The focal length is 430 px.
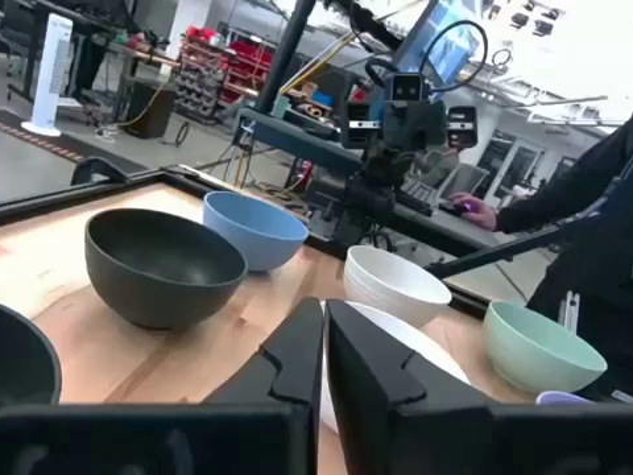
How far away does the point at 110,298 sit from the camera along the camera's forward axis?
1.033 feet

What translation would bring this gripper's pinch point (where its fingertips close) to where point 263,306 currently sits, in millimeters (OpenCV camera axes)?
(-54, 46, 298)

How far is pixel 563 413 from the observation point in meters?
0.036

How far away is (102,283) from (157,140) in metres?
3.614

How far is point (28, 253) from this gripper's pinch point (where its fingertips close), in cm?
35.1

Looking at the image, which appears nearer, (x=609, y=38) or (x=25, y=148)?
(x=25, y=148)

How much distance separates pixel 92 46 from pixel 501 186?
12.118 ft

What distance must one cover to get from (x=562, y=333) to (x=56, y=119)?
3.649m

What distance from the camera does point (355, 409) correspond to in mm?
76

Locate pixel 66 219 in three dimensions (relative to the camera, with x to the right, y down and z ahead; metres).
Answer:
(-0.260, -0.019, 0.424)

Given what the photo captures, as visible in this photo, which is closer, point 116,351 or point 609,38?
point 116,351

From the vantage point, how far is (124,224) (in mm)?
392

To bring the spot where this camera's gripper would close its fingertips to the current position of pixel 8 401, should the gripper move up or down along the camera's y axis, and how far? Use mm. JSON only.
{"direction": "down", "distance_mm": 72}

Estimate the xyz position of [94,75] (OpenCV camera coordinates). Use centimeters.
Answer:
(-190.8, -138.8, 352.1)

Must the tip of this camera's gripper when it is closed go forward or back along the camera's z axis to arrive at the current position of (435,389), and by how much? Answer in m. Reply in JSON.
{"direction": "back", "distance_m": 0.047}

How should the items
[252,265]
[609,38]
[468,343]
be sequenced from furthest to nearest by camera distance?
1. [609,38]
2. [468,343]
3. [252,265]

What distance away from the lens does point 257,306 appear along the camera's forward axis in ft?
1.325

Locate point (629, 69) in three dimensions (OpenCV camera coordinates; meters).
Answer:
(2.469, -1.331, 3.559)

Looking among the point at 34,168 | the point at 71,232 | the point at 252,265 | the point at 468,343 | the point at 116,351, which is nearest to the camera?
the point at 116,351

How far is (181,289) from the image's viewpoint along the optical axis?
12.48 inches

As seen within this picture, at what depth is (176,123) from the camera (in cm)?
413.7

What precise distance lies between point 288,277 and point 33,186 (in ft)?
7.229

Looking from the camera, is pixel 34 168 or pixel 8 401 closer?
pixel 8 401

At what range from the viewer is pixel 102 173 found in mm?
583

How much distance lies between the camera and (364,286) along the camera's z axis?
0.486 metres

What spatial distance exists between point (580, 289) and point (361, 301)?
47.1 centimetres

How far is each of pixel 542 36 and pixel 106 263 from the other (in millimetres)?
4195
